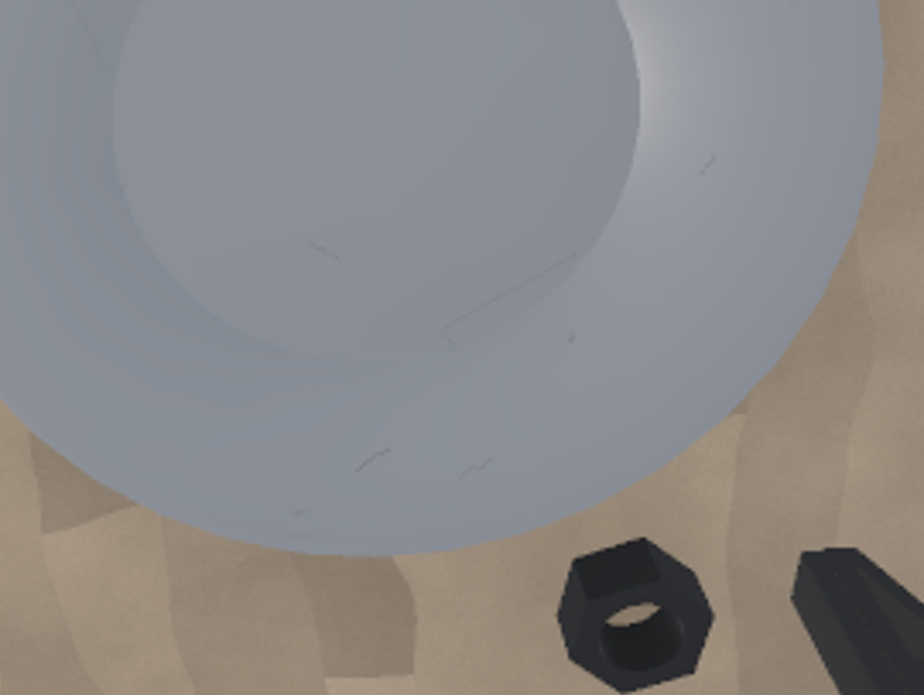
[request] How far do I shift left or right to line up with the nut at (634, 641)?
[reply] Right by 64 millimeters.
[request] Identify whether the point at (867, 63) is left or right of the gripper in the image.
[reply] Right.
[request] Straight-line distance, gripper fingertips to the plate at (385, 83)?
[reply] 116 millimeters.
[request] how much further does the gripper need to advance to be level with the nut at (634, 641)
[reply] 112 millimeters.
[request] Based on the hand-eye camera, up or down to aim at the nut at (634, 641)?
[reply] Down.
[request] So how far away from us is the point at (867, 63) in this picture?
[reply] 205 millimeters.
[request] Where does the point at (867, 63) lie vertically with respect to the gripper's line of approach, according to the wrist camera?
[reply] Up by 15 millimeters.
